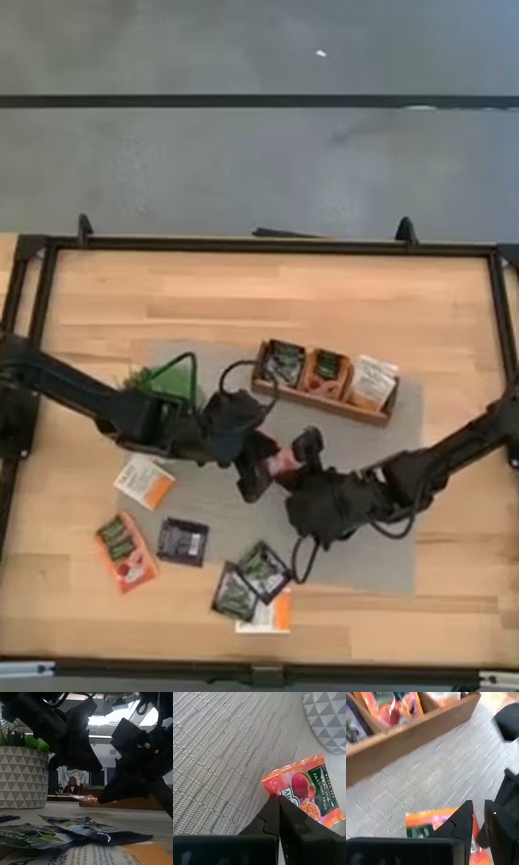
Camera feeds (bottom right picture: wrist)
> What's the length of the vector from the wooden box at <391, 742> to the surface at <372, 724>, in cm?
Roughly 2.6 cm.
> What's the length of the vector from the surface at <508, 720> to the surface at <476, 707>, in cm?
Roughly 22.6 cm.
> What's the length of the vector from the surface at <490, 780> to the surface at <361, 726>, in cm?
Roughly 17.2 cm.
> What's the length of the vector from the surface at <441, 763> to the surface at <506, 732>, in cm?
Roughly 11.6 cm.
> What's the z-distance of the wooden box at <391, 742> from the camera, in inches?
Roughly 6.6 in.
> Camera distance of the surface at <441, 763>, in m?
Roughly 0.213 m.
